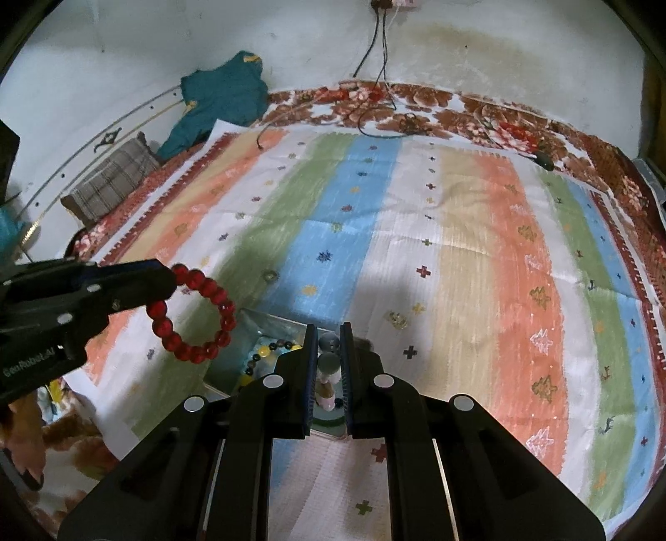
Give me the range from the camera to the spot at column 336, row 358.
113 millimeters
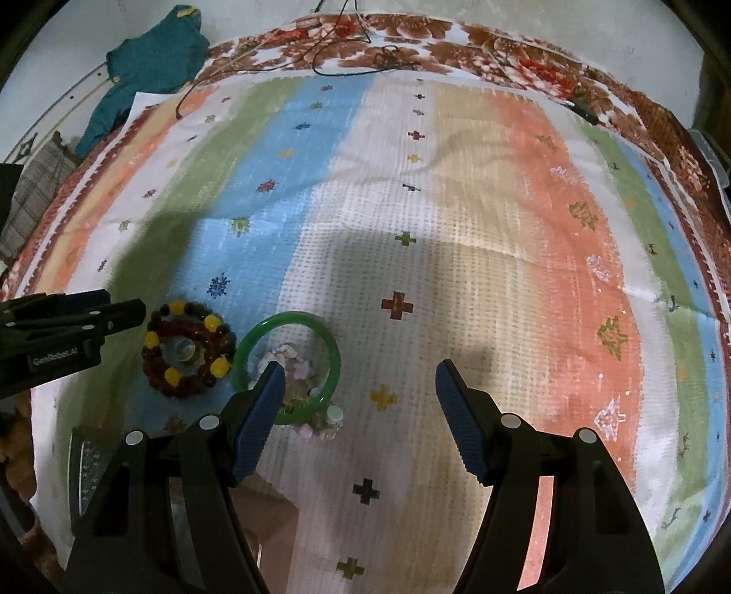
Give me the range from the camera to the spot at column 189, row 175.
277 millimeters
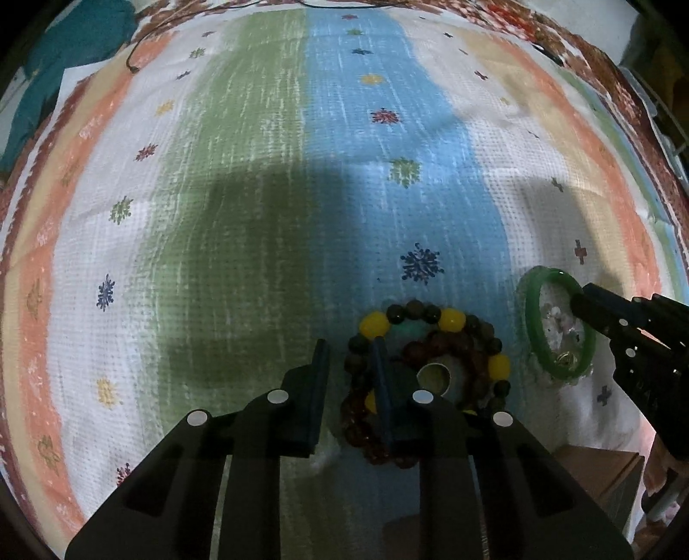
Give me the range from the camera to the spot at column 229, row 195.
136 millimeters
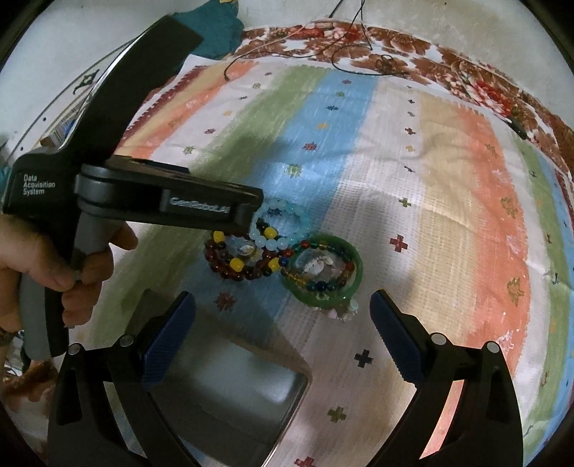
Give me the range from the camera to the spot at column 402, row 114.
320 millimeters
